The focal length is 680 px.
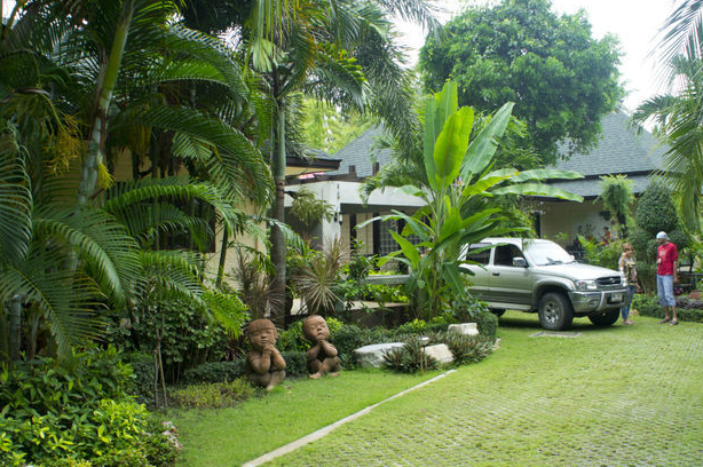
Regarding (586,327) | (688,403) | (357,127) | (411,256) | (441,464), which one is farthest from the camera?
(357,127)

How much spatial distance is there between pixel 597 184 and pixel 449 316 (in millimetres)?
14626

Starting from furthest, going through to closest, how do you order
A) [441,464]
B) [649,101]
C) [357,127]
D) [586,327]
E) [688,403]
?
[357,127]
[649,101]
[586,327]
[688,403]
[441,464]

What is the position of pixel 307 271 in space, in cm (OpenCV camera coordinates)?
(-77, 67, 1179)

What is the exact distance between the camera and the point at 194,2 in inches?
381

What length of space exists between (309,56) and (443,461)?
589 centimetres

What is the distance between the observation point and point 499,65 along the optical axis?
68.8 feet

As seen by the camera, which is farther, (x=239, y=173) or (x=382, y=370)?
(x=382, y=370)

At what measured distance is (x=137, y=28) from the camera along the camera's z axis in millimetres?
6478

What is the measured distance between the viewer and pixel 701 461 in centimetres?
558

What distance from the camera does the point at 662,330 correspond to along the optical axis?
13751 millimetres

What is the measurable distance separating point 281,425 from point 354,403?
3.93ft

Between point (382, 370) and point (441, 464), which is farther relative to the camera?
point (382, 370)

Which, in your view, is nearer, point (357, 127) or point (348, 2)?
point (348, 2)

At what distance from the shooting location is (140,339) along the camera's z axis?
839 cm

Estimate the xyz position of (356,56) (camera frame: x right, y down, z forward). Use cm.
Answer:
(10, -332, 1275)

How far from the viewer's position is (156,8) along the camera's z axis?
6416 mm

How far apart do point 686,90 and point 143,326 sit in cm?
796

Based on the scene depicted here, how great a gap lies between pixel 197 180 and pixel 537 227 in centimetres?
2146

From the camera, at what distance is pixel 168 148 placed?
10164 mm

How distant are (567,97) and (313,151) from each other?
31.1ft

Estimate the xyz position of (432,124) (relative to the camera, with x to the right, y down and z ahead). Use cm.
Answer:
(139, -188, 1168)

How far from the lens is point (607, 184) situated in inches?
813
